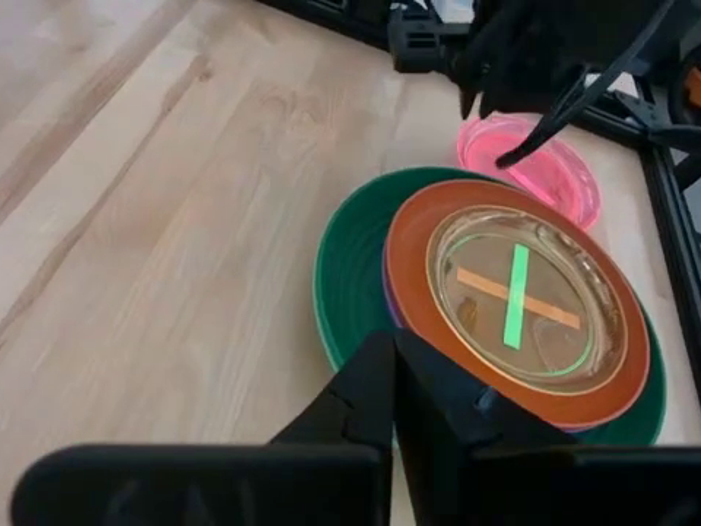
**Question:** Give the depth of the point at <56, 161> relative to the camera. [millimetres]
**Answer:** The point at <56, 161> sits 339 millimetres from the camera.

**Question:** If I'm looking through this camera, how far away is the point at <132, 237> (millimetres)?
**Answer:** The camera sees the point at <132, 237> at a depth of 323 millimetres.

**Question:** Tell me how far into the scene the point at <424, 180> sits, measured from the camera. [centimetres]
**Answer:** The point at <424, 180> appears at a camera distance of 37.6 centimetres.

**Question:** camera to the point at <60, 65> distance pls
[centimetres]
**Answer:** The point at <60, 65> has a depth from the camera of 39.1 centimetres.

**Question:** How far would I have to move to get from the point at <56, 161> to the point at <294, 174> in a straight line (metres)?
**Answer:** Going straight from the point at <56, 161> to the point at <294, 174> covers 0.177 metres.

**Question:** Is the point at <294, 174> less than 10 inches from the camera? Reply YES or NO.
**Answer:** NO

